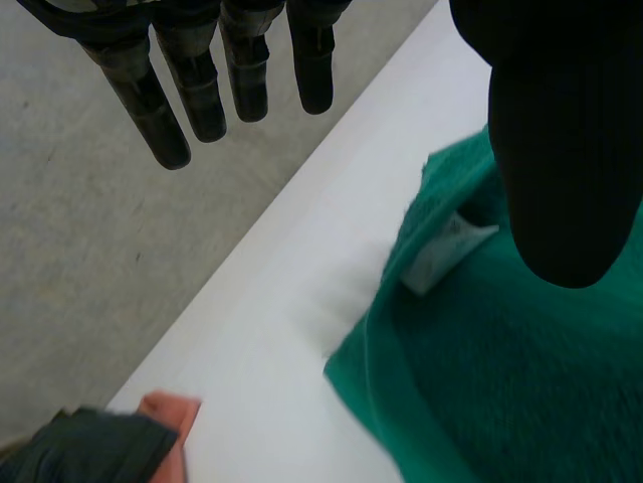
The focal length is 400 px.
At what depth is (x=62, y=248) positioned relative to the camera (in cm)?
51.7

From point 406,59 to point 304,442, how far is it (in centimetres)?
56.2

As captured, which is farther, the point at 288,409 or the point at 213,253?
the point at 213,253

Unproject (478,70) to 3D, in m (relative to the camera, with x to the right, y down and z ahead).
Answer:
(0.148, -0.165, 0.372)

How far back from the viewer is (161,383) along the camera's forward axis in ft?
1.461

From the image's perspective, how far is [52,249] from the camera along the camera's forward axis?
1.679ft

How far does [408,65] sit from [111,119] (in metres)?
0.416

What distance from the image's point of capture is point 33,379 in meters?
0.523

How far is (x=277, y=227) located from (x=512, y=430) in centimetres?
39.7

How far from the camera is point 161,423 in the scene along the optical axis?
0.309 m

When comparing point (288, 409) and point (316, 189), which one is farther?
point (316, 189)

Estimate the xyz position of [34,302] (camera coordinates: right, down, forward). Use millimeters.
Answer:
(-377, 75, 511)

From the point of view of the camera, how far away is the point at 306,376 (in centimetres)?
25.6

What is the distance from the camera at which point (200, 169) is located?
1.892ft

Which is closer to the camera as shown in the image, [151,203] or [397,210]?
[397,210]

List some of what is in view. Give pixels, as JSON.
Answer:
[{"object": "white label", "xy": [448, 253]}]

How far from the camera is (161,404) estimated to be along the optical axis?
1.141 feet

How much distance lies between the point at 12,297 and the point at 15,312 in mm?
20
